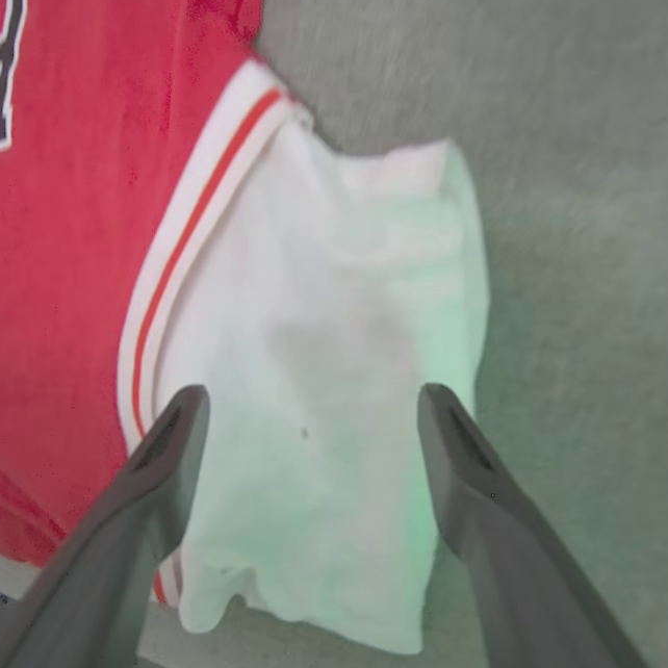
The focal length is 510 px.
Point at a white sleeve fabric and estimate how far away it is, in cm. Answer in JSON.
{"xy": [334, 297], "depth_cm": 13.5}
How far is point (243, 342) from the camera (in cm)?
14.3
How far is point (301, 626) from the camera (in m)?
0.16
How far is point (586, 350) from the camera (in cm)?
12.4
